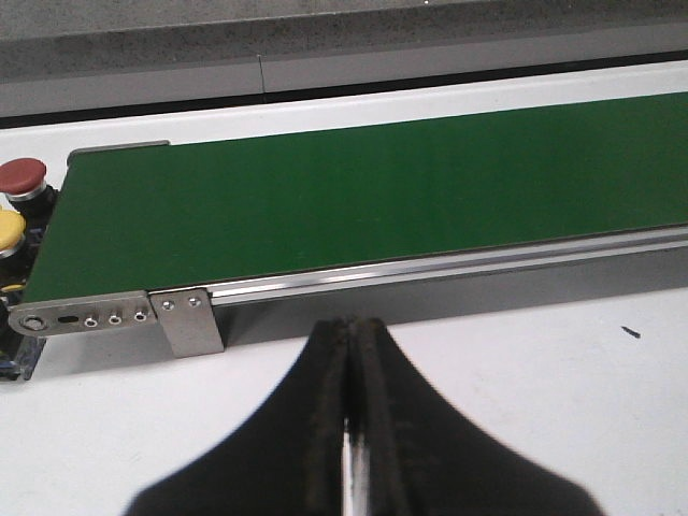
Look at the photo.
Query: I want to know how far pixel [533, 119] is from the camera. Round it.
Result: about 17 in
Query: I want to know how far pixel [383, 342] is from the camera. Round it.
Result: about 4 in
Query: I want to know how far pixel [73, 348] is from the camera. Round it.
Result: about 15 in
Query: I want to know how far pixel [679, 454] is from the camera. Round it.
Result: about 12 in
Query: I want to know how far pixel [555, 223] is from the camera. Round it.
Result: about 14 in
